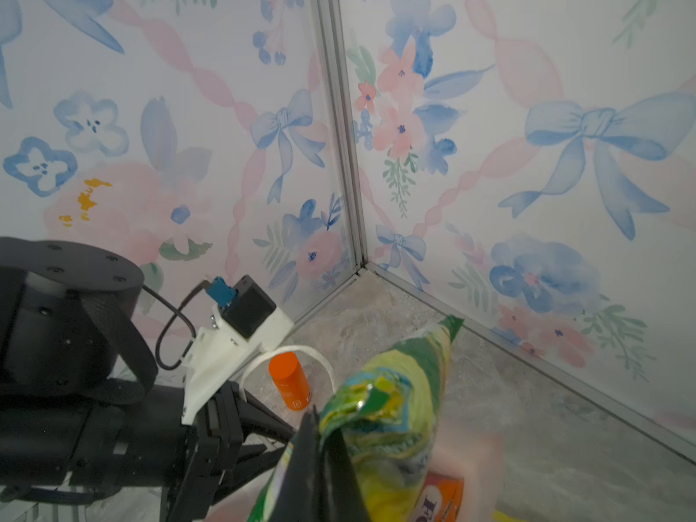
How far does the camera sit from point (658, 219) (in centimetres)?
36.8

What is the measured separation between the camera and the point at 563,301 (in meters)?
0.493

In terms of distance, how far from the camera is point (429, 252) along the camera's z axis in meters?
0.650

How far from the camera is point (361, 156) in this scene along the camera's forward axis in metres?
0.651

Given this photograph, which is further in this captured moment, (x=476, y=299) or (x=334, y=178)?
(x=334, y=178)

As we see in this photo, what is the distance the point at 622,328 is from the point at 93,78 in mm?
762

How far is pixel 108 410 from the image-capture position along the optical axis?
0.520ft

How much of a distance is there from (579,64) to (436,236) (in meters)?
0.319

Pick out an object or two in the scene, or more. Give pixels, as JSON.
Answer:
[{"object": "green snack packet", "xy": [395, 406]}]

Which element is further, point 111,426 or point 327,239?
point 327,239

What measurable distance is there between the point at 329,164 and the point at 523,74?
1.225 feet

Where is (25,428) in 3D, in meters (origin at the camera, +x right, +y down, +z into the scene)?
(-0.165, 0.080, 0.134)

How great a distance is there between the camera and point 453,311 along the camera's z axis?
658 millimetres

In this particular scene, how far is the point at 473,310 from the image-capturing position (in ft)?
2.096

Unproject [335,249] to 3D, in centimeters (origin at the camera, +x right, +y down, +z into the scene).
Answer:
(-3.9, -2.8, 76.9)

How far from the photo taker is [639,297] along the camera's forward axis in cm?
41.9

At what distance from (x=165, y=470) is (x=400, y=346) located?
177 millimetres

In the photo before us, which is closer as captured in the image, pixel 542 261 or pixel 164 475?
pixel 164 475
